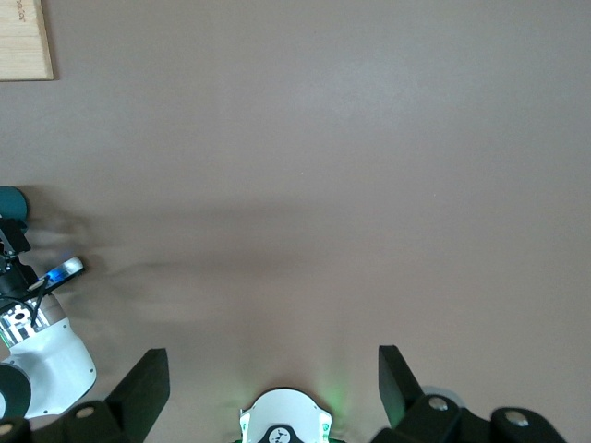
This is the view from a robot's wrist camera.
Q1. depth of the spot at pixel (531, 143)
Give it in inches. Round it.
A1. 23 inches

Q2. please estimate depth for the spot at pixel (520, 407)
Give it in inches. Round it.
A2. 28 inches

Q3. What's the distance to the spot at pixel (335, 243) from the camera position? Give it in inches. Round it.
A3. 26 inches

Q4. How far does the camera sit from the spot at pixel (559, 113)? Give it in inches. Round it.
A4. 23 inches

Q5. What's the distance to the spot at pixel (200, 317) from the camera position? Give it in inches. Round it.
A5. 27 inches

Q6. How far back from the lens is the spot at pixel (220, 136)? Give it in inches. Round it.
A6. 24 inches

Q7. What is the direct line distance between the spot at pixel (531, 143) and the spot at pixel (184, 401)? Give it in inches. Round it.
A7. 32 inches

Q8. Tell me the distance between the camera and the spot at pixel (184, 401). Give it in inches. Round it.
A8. 29 inches

